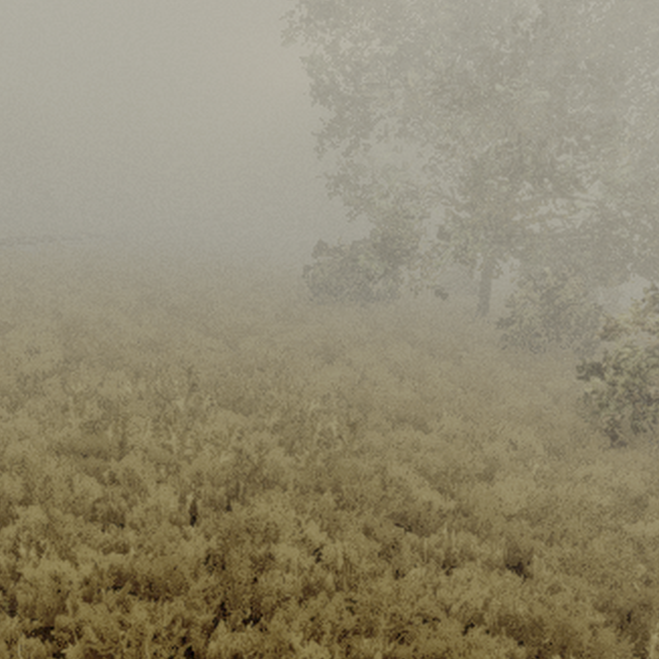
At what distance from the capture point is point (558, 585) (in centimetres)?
685

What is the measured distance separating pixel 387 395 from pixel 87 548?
28.8 feet

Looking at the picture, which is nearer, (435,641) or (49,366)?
(435,641)

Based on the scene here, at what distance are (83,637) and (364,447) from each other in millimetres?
6089

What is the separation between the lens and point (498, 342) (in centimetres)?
2273

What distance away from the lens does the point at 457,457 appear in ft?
31.2

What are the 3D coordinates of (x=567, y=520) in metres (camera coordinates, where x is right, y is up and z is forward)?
(2.75, -2.31, 8.04)

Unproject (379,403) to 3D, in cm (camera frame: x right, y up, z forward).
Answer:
(93, -154, 1335)

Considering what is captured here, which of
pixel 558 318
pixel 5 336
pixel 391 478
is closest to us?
pixel 391 478

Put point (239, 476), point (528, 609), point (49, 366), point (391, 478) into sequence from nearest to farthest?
point (528, 609), point (239, 476), point (391, 478), point (49, 366)

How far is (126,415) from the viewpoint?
31.7 feet

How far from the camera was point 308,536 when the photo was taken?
6793 millimetres

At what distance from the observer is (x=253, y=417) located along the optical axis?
11163 mm

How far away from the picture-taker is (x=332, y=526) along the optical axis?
7342mm

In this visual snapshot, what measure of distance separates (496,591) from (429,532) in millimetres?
1739

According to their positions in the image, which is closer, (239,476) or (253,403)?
(239,476)

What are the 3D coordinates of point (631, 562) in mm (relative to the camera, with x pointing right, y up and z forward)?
(2979, -2389, 6873)

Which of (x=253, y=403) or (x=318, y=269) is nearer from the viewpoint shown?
(x=253, y=403)

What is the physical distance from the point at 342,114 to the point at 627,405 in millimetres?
15905

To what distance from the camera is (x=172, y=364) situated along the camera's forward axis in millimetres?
12681

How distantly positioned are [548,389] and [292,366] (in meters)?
6.09

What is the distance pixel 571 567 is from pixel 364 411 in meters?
5.93

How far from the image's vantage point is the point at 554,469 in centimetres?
1058
